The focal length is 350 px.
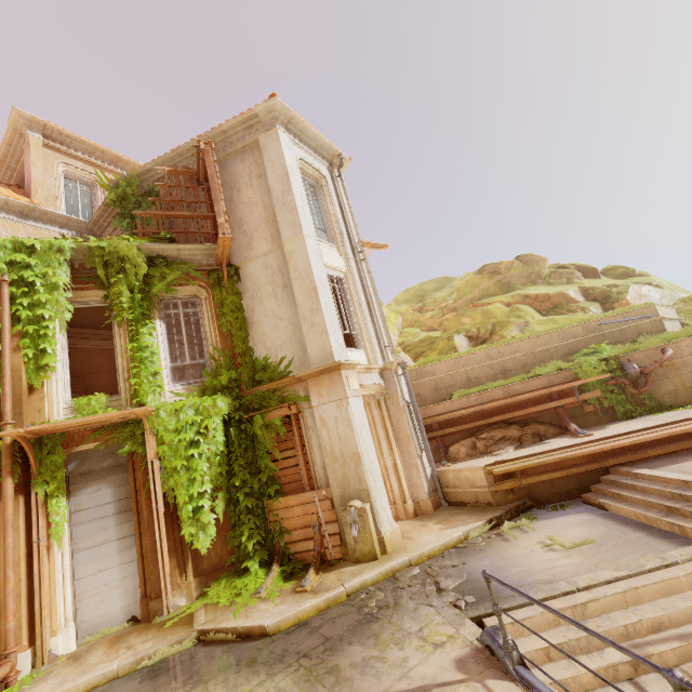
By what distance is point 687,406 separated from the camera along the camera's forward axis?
34.0ft

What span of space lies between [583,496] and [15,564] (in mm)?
12202

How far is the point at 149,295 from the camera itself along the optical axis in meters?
9.61

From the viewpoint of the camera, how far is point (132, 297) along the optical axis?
9.34 meters

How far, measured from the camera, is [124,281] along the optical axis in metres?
9.24

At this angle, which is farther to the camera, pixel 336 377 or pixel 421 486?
pixel 421 486

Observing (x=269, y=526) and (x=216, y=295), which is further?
(x=216, y=295)

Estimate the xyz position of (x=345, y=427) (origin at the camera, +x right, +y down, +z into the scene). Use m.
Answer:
(-0.01, 2.01, 8.52)

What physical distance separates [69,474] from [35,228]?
9.58 meters

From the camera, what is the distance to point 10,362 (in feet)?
24.8

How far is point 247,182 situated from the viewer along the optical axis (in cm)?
1102

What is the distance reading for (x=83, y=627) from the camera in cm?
723

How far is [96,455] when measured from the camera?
8.15 metres

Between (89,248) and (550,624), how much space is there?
39.6 ft

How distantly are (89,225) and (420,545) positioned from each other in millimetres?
15806

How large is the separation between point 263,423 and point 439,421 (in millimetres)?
6492

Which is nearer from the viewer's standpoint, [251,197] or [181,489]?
[181,489]

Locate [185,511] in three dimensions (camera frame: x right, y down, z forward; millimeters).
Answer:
(-3742, 3867, 8062)

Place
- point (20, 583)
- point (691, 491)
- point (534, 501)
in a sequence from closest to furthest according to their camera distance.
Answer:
point (691, 491), point (20, 583), point (534, 501)

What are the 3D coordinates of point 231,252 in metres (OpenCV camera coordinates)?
(-3.54, -2.90, 10.74)

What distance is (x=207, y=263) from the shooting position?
10383 millimetres

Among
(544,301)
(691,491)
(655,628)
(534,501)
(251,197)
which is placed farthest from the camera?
(544,301)

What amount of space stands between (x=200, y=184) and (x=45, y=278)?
5270 millimetres
